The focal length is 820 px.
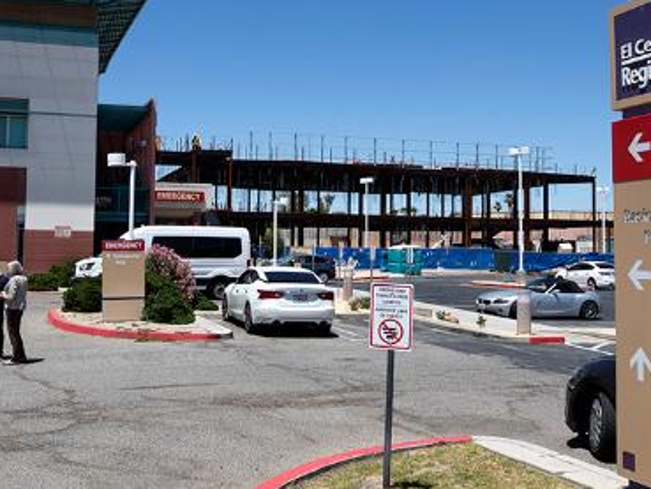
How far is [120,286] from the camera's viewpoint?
18504mm

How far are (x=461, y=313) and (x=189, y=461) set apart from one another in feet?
62.8

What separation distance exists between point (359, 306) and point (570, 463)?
1984 cm

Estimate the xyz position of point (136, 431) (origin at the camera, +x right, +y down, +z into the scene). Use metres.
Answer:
(-2.02, 2.00, 8.73)

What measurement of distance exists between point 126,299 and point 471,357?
312 inches

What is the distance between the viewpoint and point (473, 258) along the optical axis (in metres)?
69.2

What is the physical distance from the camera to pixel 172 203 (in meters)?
49.7

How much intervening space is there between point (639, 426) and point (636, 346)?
0.30 meters

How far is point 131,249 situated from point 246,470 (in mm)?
12021

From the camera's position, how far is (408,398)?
36.8 feet

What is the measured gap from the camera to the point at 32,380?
38.5 feet

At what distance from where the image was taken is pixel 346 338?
1872 cm

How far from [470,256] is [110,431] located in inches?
2451

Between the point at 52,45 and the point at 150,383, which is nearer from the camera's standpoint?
the point at 150,383

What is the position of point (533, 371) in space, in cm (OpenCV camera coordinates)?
(348, 213, 1402)

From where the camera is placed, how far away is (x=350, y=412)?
10.1m

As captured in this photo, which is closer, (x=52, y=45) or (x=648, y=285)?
(x=648, y=285)

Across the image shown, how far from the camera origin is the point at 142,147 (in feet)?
154

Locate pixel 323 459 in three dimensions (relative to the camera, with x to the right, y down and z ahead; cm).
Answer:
(-2, 195, 747)

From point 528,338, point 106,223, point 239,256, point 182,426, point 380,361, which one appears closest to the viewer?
point 182,426

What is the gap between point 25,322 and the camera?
19.9m

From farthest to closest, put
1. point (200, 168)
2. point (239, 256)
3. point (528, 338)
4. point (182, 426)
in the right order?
point (200, 168) > point (239, 256) > point (528, 338) > point (182, 426)

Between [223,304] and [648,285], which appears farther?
[223,304]
